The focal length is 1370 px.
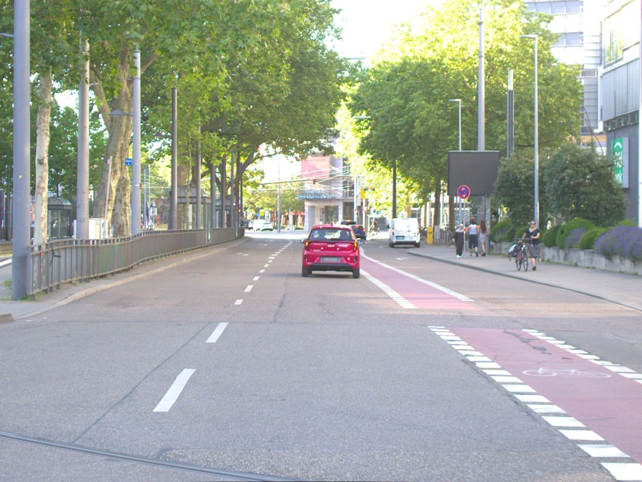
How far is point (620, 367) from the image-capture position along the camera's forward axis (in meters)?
15.1

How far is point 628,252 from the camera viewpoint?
40080 millimetres

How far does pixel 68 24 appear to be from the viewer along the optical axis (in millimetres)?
27621

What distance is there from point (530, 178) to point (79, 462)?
174ft

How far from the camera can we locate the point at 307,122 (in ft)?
261

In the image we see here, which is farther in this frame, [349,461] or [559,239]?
[559,239]

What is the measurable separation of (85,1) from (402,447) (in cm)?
1946

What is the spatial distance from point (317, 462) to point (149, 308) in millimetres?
14784

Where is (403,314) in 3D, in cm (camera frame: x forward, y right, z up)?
(2240, 133, -119)

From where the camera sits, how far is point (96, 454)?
912 cm

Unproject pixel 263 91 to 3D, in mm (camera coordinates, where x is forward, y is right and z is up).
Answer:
(71800, -2997, 7770)

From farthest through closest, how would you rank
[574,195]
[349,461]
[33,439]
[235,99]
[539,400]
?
[235,99] → [574,195] → [539,400] → [33,439] → [349,461]

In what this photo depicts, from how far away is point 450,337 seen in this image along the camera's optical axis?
18384mm

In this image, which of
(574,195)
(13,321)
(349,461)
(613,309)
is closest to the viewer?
(349,461)

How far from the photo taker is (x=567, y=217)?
61.0 metres

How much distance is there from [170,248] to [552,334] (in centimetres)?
2795

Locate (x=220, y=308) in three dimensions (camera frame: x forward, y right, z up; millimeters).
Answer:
(23242, -1692, -1132)

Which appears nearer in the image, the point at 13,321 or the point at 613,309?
the point at 13,321

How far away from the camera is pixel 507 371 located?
1437cm

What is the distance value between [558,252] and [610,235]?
323 inches

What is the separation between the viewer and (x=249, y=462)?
8809mm

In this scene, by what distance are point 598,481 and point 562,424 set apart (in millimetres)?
2217

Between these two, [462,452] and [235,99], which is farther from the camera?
[235,99]
